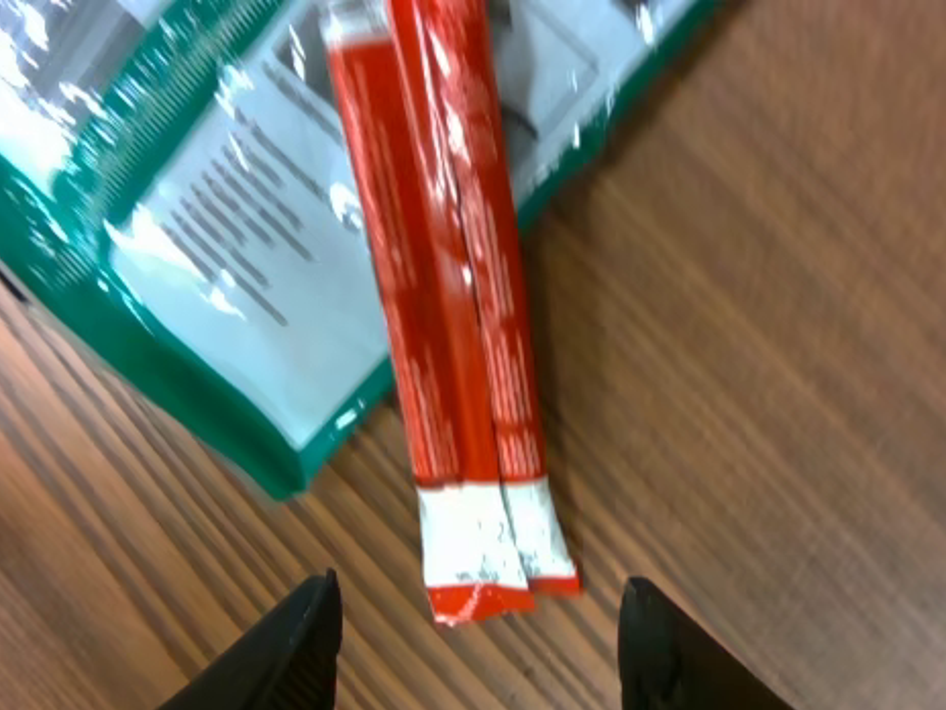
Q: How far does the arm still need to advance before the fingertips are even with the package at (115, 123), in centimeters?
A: 7.5 cm
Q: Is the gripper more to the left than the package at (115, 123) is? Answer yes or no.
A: no
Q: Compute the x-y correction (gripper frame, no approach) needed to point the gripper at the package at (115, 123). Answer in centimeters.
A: left by 7.7 cm, then up by 6.0 cm
